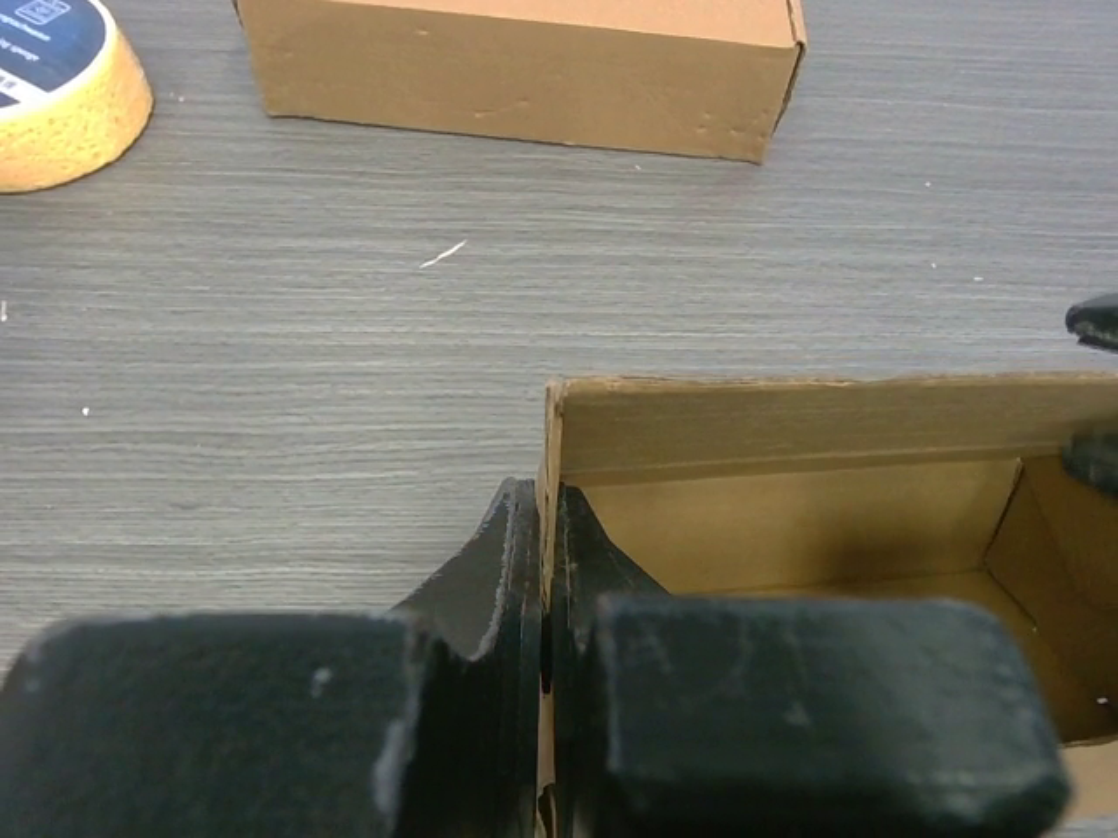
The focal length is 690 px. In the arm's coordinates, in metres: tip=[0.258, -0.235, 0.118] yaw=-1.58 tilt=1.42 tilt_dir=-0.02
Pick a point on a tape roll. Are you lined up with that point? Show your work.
Tape roll: pixel (75, 95)
Spot straight below the gripper: (525, 628)
Offset right in the picture ≈ -0.206 m
Offset up in the picture ≈ 0.217 m
Picture right, in the arm's axes = (cos(yaw), sin(yaw)) = (cos(-1.58), sin(-1.58)) = (-0.009, -1.000)
Picture up, in the arm's axes = (-sin(yaw), cos(yaw)) = (1.000, -0.009)
Move = offset right * picture right + offset up * picture up = -0.206 * (-0.009, -1.000) + 0.217 * (1.000, -0.009) = (0.219, 0.204) m
Goal = tip + move = (0.258, -0.235) + (0.219, 0.204) = (0.477, -0.031) m
Length of the move = sqrt(0.219^2 + 0.204^2) = 0.299 m
Lined up (within 0.02 m)? 0.299 >= 0.02, so no
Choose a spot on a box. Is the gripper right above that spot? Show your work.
Box: pixel (692, 77)
Spot straight below the gripper: (525, 628)
Offset right in the picture ≈ 0.071 m
Offset up in the picture ≈ 0.243 m
Picture right, in the arm's axes = (cos(yaw), sin(yaw)) = (cos(-1.58), sin(-1.58)) = (-0.009, -1.000)
Picture up, in the arm's axes = (-sin(yaw), cos(yaw)) = (1.000, -0.009)
Move = offset right * picture right + offset up * picture up = 0.071 * (-0.009, -1.000) + 0.243 * (1.000, -0.009) = (0.242, -0.073) m
Goal = tip + move = (0.258, -0.235) + (0.242, -0.073) = (0.500, -0.308) m
Length of the move = sqrt(0.242^2 + (-0.073)^2) = 0.253 m
Lined up (within 0.02 m)? 0.253 >= 0.02, so no
